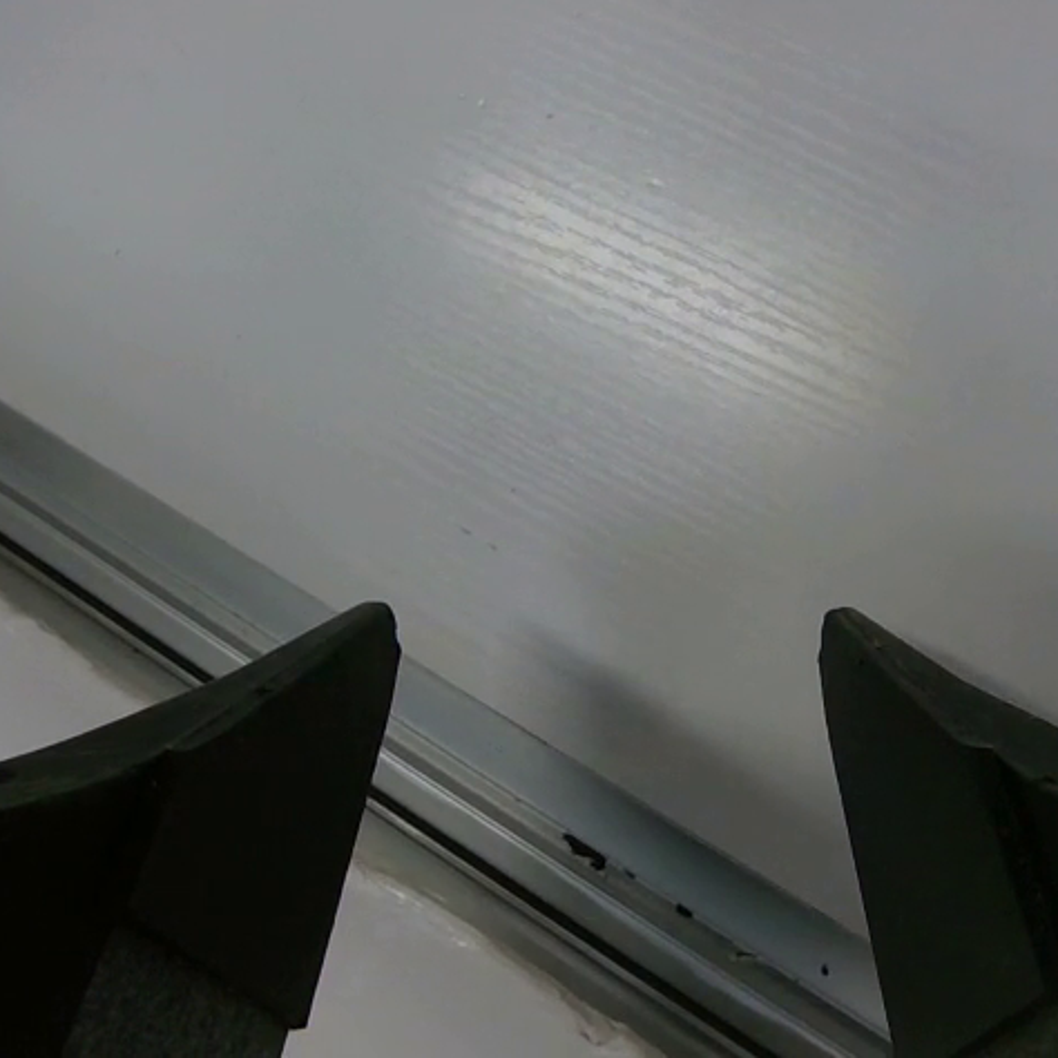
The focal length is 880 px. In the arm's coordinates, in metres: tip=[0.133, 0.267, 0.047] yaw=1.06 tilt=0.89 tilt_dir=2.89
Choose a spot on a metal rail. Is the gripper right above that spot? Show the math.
Metal rail: at (460, 757)
Going straight down, the gripper lands at: (667, 603)
Error right in the image: about -0.050 m
Error up in the image: about -0.038 m
Image right, in the arm's axes = (cos(yaw), sin(yaw)) = (cos(1.06), sin(1.06)) = (0.489, 0.872)
Image up, in the arm's axes = (-sin(yaw), cos(yaw)) = (-0.872, 0.489)
Move = error right * image right + error up * image up = -0.050 * (0.489, 0.872) + (-0.038) * (-0.872, 0.489) = (0.009, -0.062) m
New position = tip + move = (0.133, 0.267) + (0.009, -0.062) = (0.142, 0.205) m
Length of the move = sqrt(0.009^2 + (-0.062)^2) = 0.063 m
Lined up (within 0.02 m)? 0.063 >= 0.02, so no
